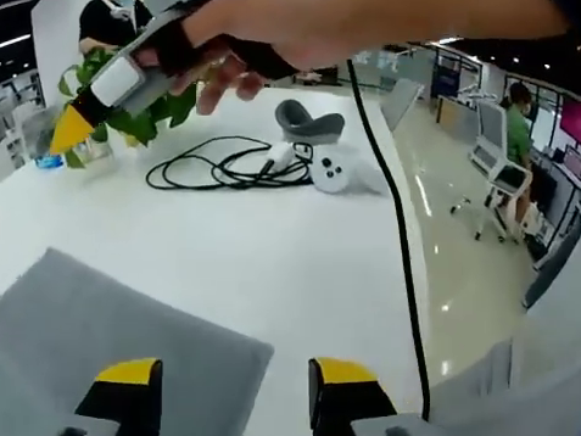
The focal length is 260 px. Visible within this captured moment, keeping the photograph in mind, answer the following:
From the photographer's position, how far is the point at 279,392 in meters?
0.16

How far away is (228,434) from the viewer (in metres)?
0.13

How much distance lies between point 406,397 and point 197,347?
18.4cm

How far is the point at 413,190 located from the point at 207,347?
2.60 meters

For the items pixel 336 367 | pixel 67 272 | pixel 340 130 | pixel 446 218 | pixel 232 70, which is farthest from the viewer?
pixel 446 218

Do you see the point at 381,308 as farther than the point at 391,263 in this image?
No

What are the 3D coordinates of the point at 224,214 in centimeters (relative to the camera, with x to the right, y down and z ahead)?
(-8.8, -0.5, 34.1)

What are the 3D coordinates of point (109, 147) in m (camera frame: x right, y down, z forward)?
(-0.454, -0.196, 0.529)

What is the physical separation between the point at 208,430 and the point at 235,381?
0.150ft

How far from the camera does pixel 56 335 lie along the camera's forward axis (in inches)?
6.16

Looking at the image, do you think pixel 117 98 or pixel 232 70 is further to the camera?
pixel 232 70

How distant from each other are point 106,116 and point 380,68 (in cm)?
651.7

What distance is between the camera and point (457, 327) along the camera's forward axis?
1227mm

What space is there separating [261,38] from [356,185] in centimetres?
31.9

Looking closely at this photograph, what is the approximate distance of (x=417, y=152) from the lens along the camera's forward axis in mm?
3279

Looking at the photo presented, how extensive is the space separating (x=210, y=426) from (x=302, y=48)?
25.9 centimetres

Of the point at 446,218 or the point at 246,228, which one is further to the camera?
the point at 446,218

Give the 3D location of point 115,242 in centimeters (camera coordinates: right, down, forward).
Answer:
(-22.5, 2.8, 27.7)

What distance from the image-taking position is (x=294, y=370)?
7.06 inches

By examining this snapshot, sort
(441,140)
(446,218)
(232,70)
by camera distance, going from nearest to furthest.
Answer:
(232,70) → (446,218) → (441,140)

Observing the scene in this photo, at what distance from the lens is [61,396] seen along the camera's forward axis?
0.11m

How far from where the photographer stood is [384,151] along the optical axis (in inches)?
23.97

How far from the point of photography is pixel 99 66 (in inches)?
12.33
